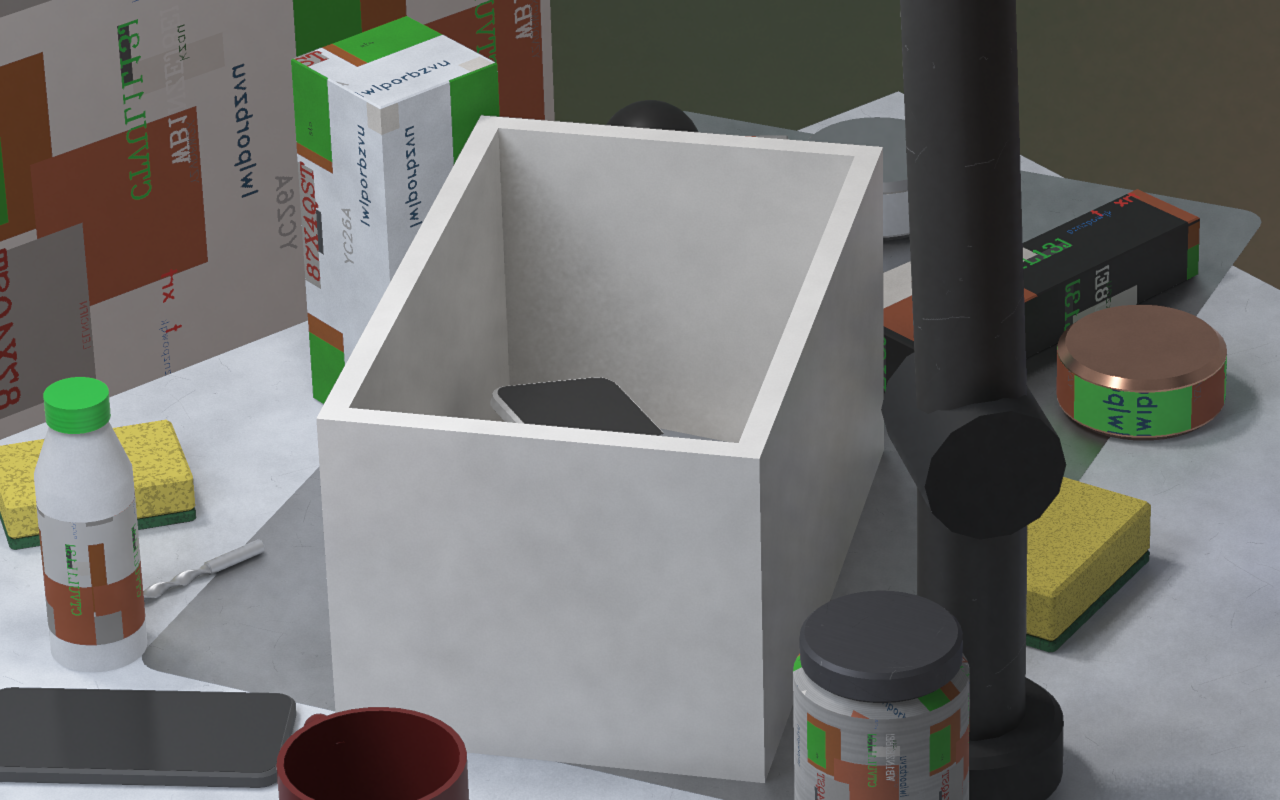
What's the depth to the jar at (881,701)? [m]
2.23 meters
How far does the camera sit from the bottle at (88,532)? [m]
2.45 meters
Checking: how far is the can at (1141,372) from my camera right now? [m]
2.63 meters
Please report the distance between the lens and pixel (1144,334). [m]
2.67 meters
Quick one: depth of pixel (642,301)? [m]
2.62 meters
